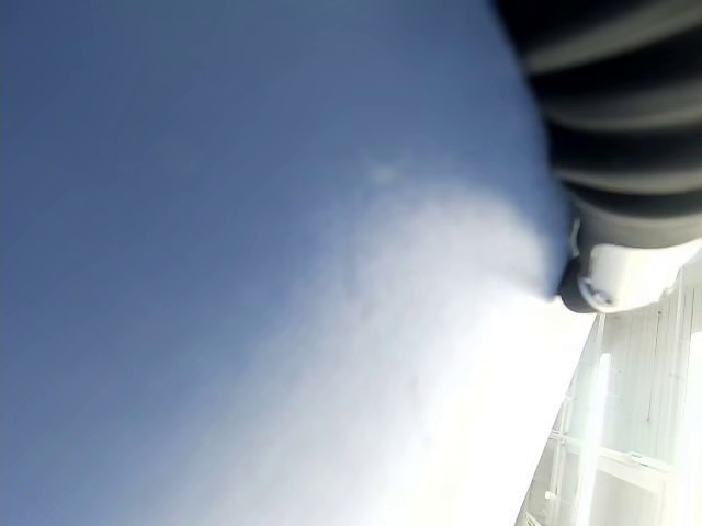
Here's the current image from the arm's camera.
more distant: pixel x=106, y=504 or pixel x=433, y=368	pixel x=433, y=368
pixel x=6, y=123 camera range	4.6 centimetres
deeper of pixel x=279, y=476 and pixel x=191, y=216	pixel x=279, y=476
